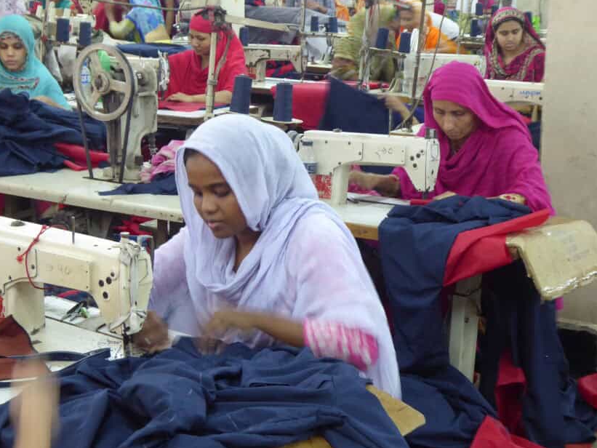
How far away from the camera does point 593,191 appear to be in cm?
342

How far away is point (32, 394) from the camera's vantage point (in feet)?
4.40

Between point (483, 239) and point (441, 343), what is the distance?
34 cm

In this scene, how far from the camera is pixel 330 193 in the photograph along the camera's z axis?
304 cm

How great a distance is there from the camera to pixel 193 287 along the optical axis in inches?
80.6

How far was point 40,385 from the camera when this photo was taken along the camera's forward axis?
138cm

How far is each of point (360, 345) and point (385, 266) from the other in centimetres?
96

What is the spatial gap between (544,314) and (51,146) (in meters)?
2.04

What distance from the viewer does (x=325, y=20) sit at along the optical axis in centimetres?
907

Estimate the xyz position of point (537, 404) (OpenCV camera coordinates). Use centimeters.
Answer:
(74, 56, 273)

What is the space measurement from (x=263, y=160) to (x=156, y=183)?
1450 millimetres

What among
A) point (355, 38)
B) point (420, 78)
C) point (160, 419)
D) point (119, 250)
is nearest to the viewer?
point (160, 419)

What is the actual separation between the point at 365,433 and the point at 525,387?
1.59m

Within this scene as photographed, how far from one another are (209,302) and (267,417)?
29.4 inches

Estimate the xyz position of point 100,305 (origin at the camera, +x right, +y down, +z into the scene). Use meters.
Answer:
(-0.39, 0.16, 1.71)

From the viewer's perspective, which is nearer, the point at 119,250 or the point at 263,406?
the point at 263,406

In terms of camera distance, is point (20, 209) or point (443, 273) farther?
point (20, 209)

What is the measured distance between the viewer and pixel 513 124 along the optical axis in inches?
124

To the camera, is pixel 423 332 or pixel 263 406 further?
pixel 423 332

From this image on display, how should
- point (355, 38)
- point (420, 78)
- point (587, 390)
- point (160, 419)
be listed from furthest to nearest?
point (355, 38) → point (420, 78) → point (587, 390) → point (160, 419)

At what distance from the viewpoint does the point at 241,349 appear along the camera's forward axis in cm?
168

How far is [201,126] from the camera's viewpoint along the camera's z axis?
189cm

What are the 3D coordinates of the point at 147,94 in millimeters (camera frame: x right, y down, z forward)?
(-558, -476, 3256)
